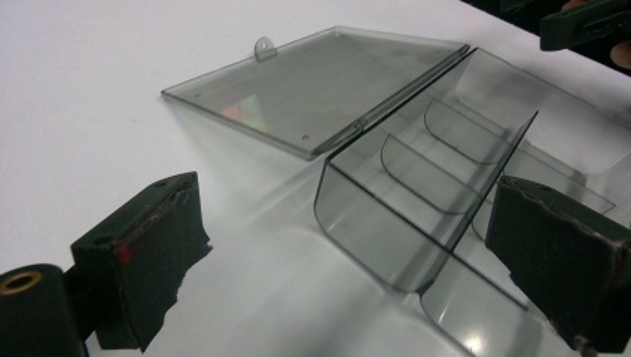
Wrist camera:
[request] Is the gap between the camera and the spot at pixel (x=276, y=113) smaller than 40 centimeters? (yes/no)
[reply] yes
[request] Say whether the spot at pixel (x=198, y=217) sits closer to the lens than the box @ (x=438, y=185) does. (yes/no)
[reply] yes
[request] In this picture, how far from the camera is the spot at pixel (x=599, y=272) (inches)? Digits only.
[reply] 2.4
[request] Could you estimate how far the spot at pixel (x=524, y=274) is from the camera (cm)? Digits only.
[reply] 8.1
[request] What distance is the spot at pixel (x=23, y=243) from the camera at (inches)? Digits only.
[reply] 5.1
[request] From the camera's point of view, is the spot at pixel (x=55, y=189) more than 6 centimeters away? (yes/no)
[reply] yes
